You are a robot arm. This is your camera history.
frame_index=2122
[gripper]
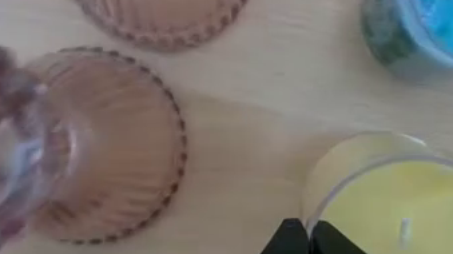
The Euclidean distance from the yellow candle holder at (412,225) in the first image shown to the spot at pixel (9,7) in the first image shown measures 21.0 centimetres.
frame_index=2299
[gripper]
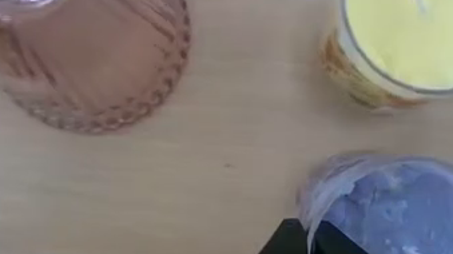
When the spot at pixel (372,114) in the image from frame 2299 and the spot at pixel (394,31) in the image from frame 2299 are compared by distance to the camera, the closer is the spot at pixel (394,31) in the image from frame 2299.
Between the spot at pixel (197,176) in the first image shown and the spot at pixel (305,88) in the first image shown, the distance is 6.9 centimetres.
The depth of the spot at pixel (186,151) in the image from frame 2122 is 21.0 centimetres.
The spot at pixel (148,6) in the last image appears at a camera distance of 36.9 centimetres.
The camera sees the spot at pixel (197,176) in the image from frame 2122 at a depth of 20.8 centimetres.
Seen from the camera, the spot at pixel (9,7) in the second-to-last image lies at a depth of 21.3 centimetres.
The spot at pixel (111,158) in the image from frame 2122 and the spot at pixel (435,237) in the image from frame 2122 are 15.5 centimetres apart.
